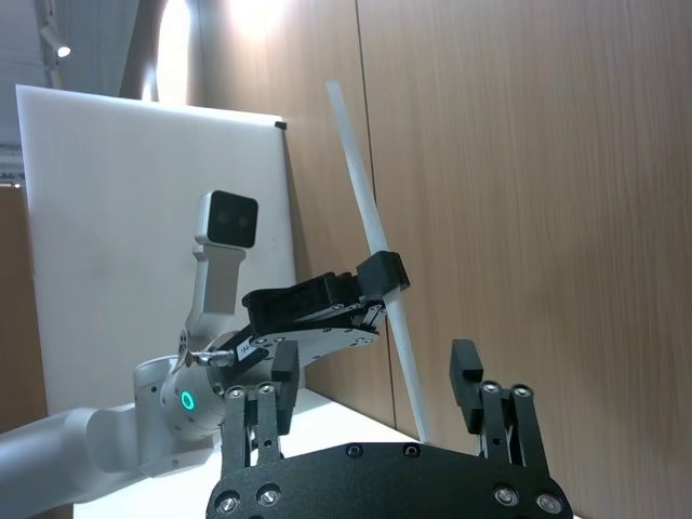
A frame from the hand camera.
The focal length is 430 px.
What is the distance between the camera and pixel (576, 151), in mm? The depth is 458 mm.
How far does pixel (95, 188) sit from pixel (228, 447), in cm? Straight line: 89.2 cm.
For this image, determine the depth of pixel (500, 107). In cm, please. The depth is 53.5 cm.
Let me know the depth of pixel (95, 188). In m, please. The camera is 0.859 m from pixel (95, 188).
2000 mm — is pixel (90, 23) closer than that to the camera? no
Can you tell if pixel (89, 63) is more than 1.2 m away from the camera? yes
